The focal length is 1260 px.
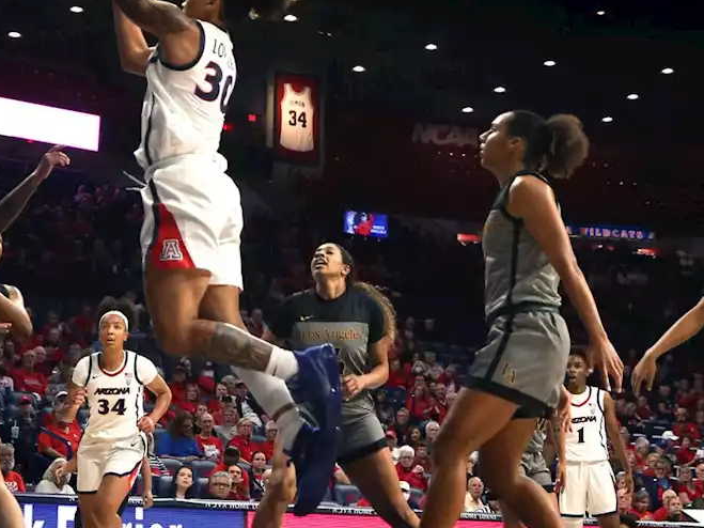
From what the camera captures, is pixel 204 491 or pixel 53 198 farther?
pixel 53 198

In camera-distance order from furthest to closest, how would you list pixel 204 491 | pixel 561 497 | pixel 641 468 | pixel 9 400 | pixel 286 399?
pixel 641 468 → pixel 9 400 → pixel 204 491 → pixel 561 497 → pixel 286 399

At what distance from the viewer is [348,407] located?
716cm

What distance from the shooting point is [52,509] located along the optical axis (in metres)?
10.6

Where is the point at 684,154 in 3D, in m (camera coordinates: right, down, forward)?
(8.85, -2.92, 33.11)

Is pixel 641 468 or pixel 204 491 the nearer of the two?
pixel 204 491

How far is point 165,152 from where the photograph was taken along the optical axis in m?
5.60

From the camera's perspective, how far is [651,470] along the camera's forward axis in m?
17.9

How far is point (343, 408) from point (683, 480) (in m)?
12.3

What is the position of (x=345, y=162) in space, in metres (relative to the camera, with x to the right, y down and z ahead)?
(-0.15, -2.46, 30.74)

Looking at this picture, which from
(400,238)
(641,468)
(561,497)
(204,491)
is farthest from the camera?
(400,238)

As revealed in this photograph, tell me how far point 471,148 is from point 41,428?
785 inches

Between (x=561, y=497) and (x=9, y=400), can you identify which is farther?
(x=9, y=400)

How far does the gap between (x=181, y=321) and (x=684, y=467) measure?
585 inches

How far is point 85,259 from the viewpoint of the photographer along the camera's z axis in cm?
2294

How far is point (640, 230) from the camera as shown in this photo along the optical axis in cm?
3412

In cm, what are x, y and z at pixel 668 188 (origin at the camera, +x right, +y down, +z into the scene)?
(848, -202, 3337)

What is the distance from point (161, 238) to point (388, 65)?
24013 mm

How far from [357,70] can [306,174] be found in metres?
2.76

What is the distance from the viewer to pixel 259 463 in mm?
14474

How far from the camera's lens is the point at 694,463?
19938mm

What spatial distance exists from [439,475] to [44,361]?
1349cm

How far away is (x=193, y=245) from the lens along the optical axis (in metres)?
5.45
